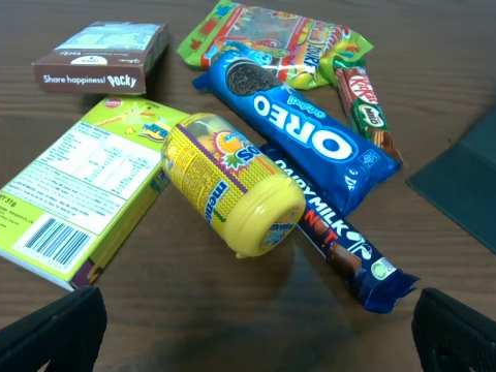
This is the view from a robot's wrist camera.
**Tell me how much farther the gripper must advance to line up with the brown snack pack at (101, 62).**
About 18.8 centimeters.

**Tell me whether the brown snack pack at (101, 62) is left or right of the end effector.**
Should be left.

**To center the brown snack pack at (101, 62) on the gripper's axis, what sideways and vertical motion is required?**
It's 11.3 centimeters left and 4.6 centimeters up.

